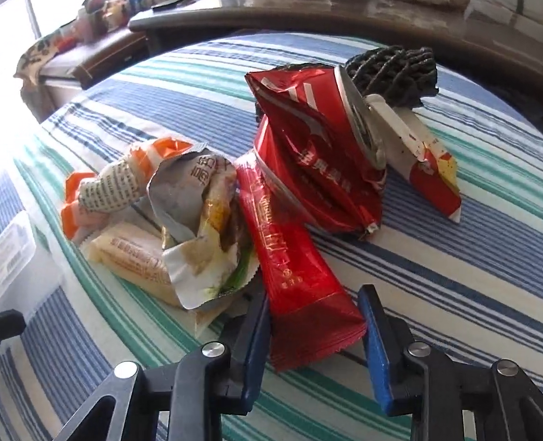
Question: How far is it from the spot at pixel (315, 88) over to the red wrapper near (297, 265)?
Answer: Roughly 2.7 inches

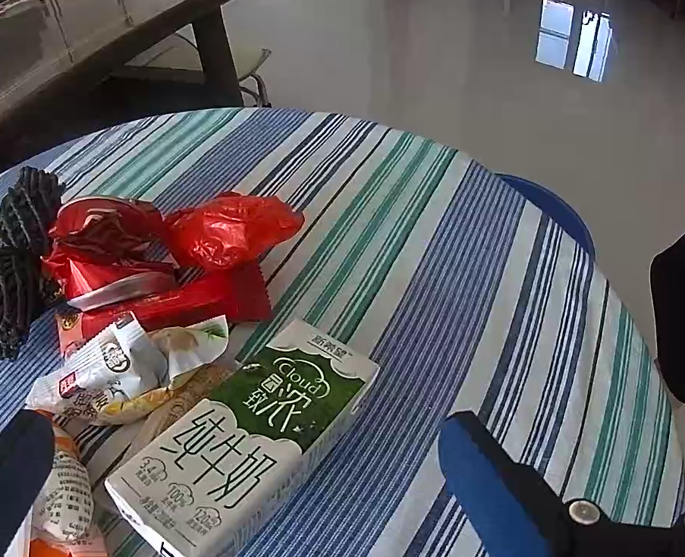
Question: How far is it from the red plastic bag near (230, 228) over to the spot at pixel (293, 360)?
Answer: Roughly 2.9 inches

